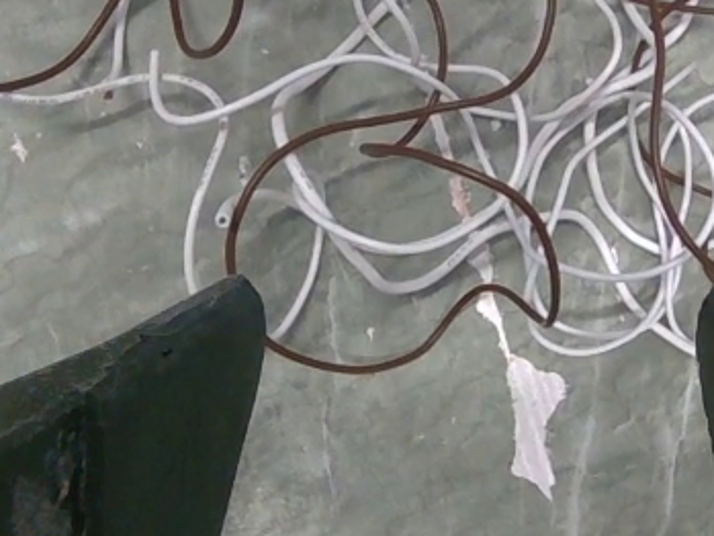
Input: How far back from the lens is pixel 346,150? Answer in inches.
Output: Approx. 8.5 in
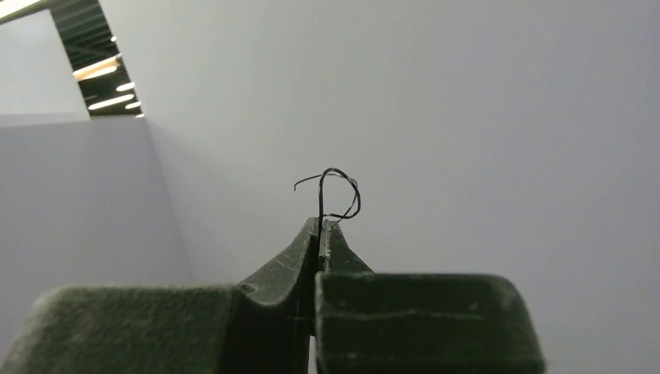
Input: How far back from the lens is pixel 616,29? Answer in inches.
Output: Approx. 19.6 in
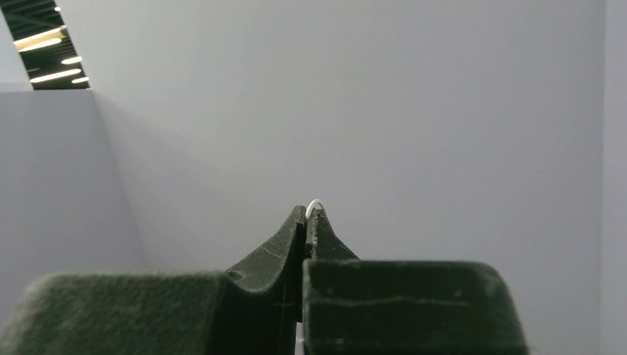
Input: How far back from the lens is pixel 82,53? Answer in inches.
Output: Approx. 35.5 in
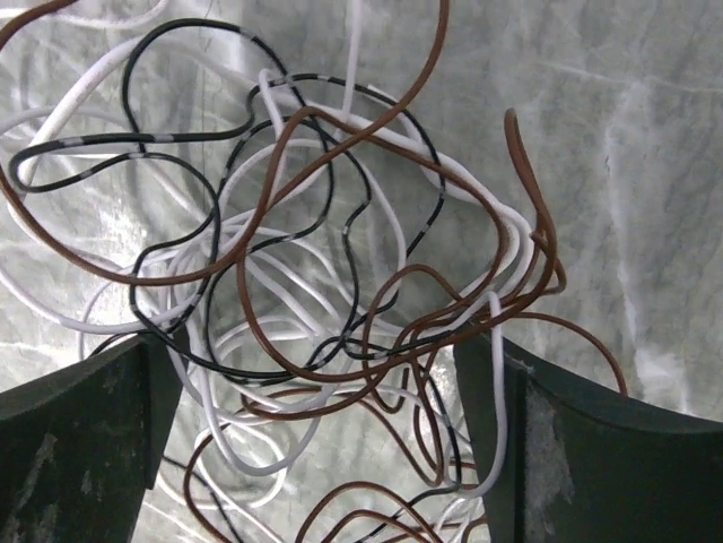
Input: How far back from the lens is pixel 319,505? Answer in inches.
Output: Approx. 7.0 in
